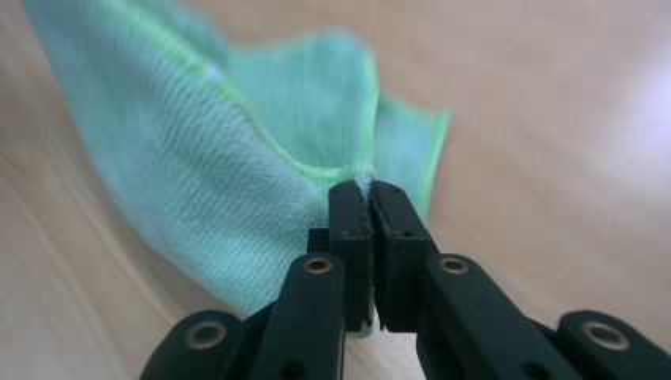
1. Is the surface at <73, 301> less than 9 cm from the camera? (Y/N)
N
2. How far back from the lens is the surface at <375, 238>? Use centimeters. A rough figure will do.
9 cm
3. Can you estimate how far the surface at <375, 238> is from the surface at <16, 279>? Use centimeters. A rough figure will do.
18 cm
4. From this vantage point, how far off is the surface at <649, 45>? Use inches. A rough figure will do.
10 in
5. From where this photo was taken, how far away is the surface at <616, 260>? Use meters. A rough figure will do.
0.16 m
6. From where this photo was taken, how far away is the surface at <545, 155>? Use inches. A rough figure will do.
8 in
